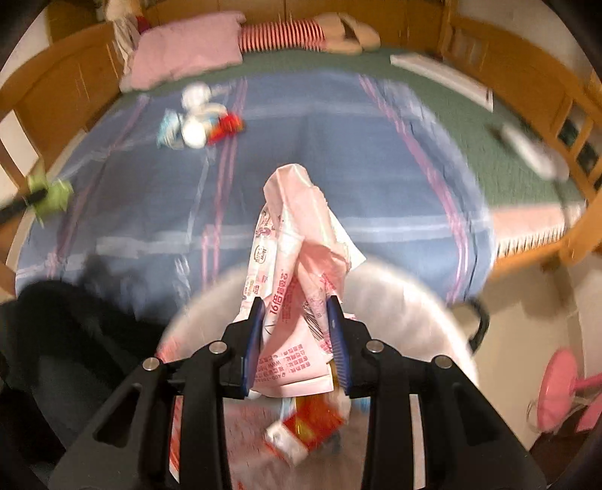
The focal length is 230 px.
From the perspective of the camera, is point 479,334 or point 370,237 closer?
point 370,237

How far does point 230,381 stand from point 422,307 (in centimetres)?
16.9

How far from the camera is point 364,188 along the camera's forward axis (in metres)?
0.309

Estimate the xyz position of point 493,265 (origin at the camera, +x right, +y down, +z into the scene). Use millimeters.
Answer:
(316, 33, 276)

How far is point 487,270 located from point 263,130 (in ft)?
1.507

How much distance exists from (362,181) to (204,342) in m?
0.289

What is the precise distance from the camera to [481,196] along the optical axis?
0.307 meters

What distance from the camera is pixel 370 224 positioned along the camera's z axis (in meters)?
0.279

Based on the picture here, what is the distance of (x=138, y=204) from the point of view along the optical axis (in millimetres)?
303

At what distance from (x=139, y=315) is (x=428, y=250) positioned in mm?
397

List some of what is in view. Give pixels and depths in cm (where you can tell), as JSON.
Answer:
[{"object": "pink printed plastic wrapper", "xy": [297, 249], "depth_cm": 11.5}, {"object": "open white trash bag", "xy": [395, 287], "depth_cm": 18.6}, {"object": "dark chair", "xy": [75, 339]}, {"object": "red-and-white carton", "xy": [301, 430], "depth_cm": 20.8}, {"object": "pink fan", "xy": [561, 392]}]

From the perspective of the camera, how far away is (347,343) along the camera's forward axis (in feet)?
0.259

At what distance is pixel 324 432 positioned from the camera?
211 mm

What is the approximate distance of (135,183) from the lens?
333mm

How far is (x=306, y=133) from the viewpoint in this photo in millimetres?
379

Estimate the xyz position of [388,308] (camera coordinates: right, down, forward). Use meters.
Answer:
(0.087, 0.061, 0.205)

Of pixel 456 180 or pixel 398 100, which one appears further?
pixel 398 100

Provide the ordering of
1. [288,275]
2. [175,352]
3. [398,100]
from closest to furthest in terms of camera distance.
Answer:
[288,275], [175,352], [398,100]
